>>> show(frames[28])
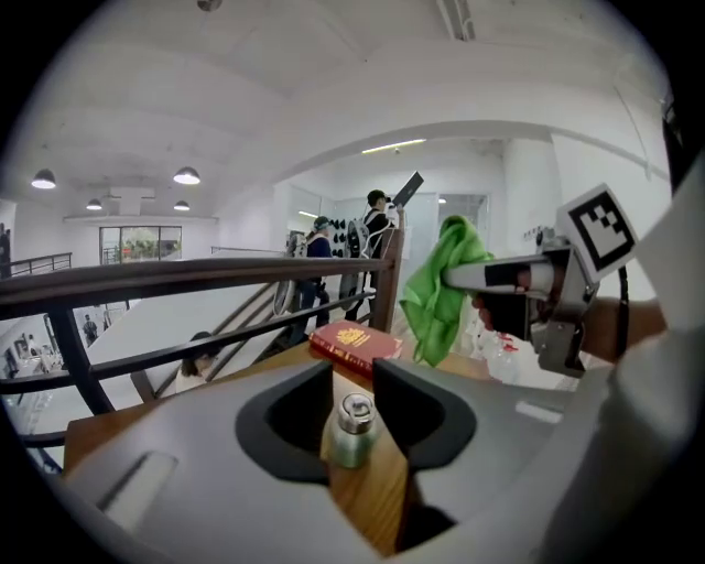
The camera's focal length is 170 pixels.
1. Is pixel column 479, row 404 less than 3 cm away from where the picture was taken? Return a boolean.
False
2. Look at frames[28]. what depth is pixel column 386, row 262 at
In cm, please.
~119.5 cm.
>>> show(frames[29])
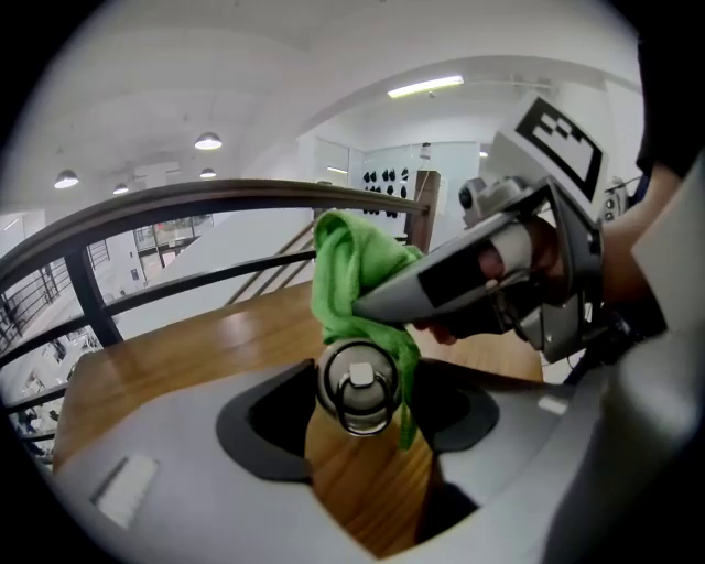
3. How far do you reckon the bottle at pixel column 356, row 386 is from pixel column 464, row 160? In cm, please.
~330.5 cm.
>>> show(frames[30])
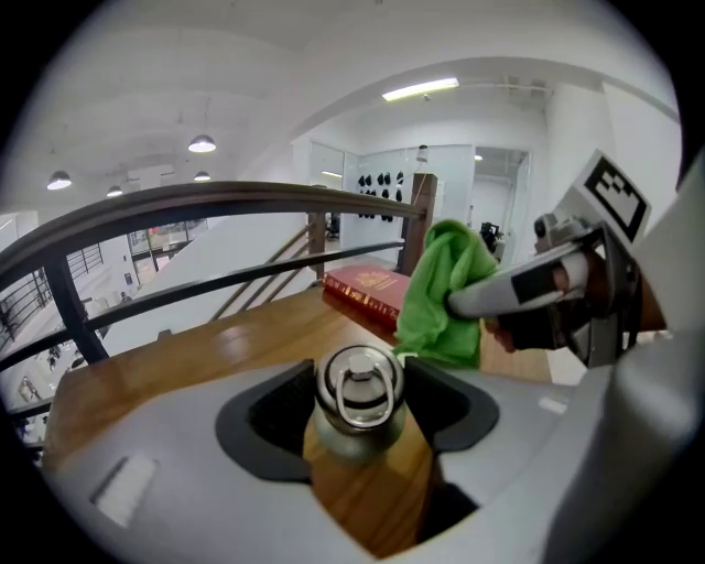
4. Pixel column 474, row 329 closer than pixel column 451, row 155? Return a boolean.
True
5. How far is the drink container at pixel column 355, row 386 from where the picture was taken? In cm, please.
~9.1 cm.
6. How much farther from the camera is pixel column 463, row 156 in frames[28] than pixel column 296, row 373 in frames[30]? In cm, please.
211.5 cm.
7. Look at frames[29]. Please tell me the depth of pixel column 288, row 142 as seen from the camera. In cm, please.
~223.2 cm.
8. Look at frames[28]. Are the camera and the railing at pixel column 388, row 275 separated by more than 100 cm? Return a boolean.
True
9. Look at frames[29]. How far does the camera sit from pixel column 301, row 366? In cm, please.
~9.4 cm.
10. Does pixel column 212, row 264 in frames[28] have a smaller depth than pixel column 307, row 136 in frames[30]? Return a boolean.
True
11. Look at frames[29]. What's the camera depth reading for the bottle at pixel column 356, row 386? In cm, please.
~8.9 cm.
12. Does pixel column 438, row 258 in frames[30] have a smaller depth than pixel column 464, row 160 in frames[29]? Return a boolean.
True
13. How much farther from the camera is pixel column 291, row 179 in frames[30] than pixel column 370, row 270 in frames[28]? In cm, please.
136.5 cm.
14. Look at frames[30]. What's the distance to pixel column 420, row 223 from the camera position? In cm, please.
~106.7 cm.
